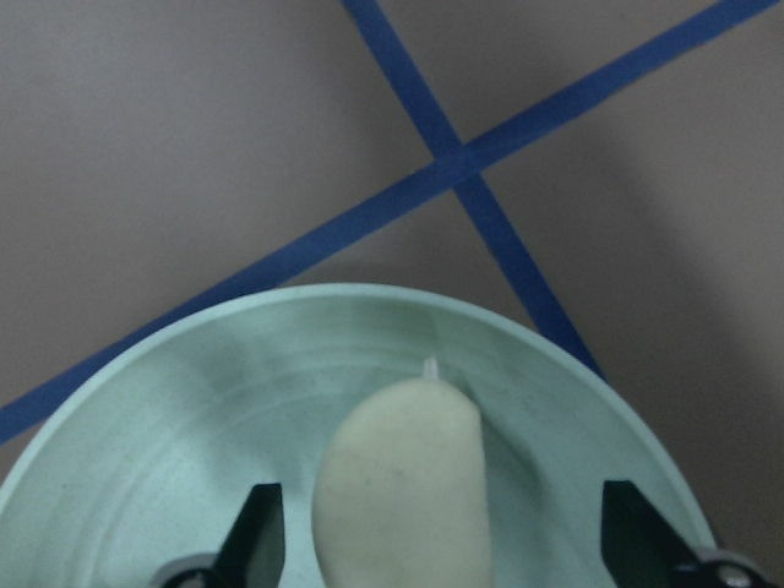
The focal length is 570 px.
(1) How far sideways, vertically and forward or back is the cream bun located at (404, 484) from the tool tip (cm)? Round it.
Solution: 1 cm to the left, 2 cm up, 3 cm back
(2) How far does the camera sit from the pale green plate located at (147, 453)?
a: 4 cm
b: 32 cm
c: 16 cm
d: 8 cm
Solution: c
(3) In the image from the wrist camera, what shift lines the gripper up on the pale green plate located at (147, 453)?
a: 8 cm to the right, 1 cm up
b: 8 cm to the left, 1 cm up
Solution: b
